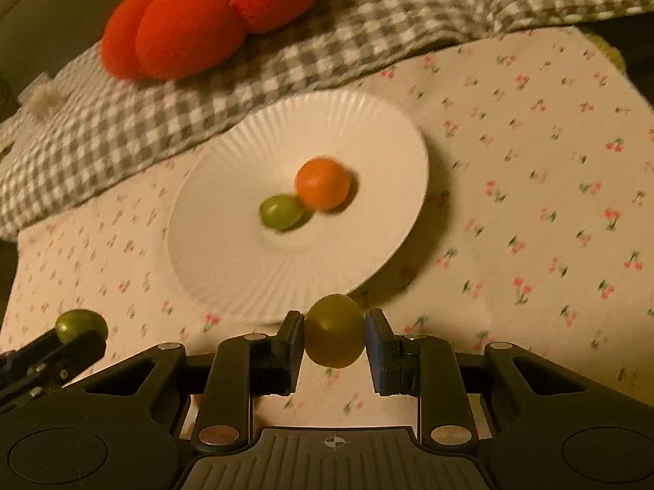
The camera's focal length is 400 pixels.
Question: Would you mind estimating how wide the orange is?
(A) 4.0 centimetres
(B) 5.9 centimetres
Answer: A

Question: How far do you reckon the orange at x=322, y=182 is from the cherry-print cloth at x=567, y=234?
(A) 17.7 centimetres
(B) 31.3 centimetres
Answer: A

Question: The orange is how far from the camera?
(A) 16.5 centimetres
(B) 9.5 centimetres
(C) 28.5 centimetres
(D) 5.5 centimetres
Answer: C

Question: the cherry-print cloth vs the white ribbed plate, which is further away
(A) the white ribbed plate
(B) the cherry-print cloth
Answer: A

